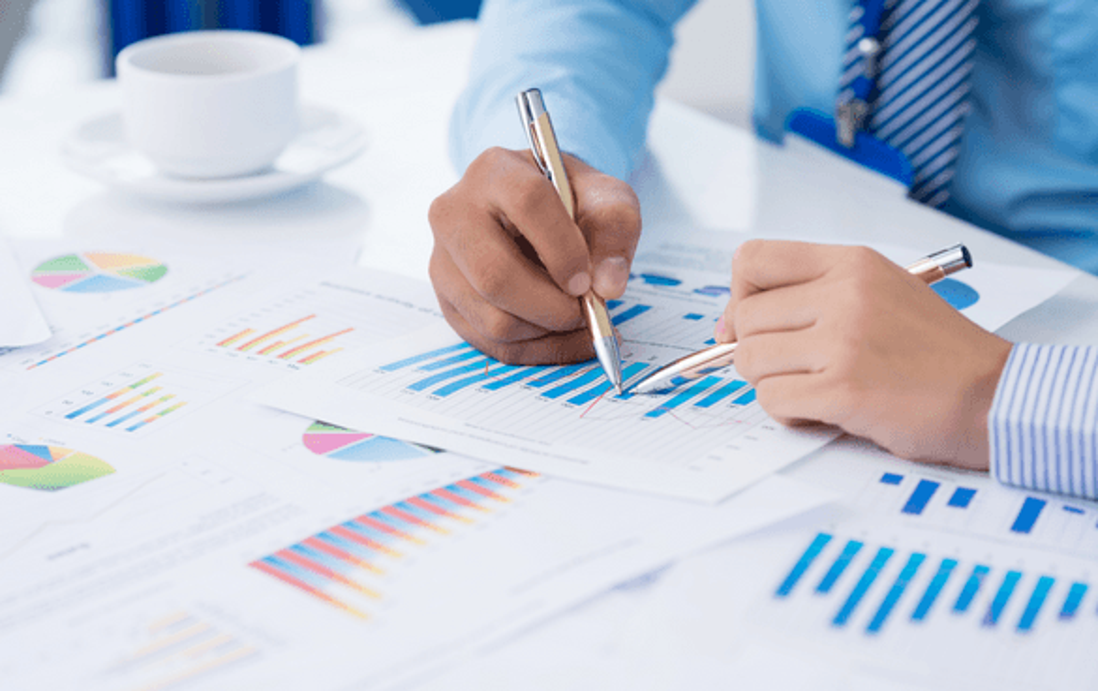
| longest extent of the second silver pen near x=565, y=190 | 12 cm |
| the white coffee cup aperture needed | 8 cm |
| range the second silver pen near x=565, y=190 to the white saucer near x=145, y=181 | 24 cm |
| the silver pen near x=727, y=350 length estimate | 14 cm |
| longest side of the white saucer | 15 cm |
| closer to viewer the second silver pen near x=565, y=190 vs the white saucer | the second silver pen |
